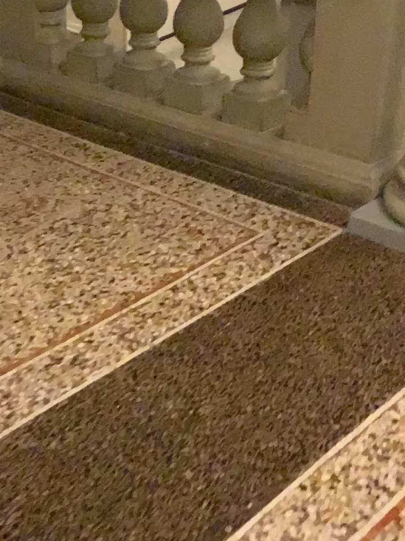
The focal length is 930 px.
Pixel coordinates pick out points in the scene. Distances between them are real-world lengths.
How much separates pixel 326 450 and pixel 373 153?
1155 mm

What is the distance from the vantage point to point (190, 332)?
2.34m

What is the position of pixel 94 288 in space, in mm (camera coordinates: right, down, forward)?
(-293, 50, 2518)

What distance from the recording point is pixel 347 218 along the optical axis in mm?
2836

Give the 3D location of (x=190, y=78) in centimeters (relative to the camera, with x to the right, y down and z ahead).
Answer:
(-4, -69, 337)

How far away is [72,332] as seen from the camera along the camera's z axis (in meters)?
2.33

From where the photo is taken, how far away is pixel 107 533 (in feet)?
5.69

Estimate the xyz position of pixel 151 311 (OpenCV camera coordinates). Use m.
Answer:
(-0.13, 0.10, 2.43)

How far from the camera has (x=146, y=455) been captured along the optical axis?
1.94 m

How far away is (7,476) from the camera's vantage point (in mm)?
1858

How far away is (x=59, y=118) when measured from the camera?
3.70 m

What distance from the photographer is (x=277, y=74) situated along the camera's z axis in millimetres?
3072

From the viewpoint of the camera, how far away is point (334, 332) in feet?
7.79
